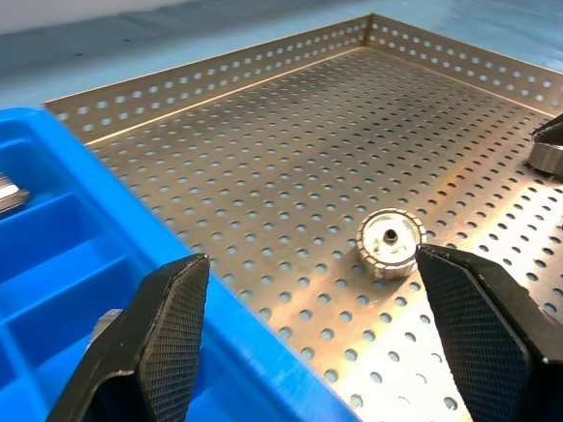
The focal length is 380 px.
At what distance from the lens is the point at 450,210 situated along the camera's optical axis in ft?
0.859

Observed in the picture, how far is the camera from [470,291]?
78mm

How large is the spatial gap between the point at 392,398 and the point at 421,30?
416 mm

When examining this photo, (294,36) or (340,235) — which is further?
(294,36)

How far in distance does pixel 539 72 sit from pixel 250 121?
0.295 m

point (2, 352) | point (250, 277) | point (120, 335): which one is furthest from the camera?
point (250, 277)

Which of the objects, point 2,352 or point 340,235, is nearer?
point 2,352

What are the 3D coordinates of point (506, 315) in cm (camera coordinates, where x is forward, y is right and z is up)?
(6.8, 4.0, -1.9)

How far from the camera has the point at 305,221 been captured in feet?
0.805

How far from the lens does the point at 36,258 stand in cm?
19.8

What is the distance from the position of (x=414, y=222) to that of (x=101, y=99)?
0.834 feet

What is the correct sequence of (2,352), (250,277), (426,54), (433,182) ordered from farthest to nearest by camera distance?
1. (426,54)
2. (433,182)
3. (250,277)
4. (2,352)

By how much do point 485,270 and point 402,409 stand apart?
113mm

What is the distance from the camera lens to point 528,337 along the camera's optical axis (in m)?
0.063

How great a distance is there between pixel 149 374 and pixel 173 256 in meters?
0.084

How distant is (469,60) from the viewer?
0.414m

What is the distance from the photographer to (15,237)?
7.29 inches

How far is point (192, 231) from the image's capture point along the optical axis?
23.2 cm

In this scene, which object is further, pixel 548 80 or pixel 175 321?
pixel 548 80

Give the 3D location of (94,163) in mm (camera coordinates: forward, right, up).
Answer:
(184, -91, 23)

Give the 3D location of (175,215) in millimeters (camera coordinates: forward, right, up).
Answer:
(241, -67, -3)

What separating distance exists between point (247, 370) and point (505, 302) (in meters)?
0.076

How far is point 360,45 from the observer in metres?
0.479
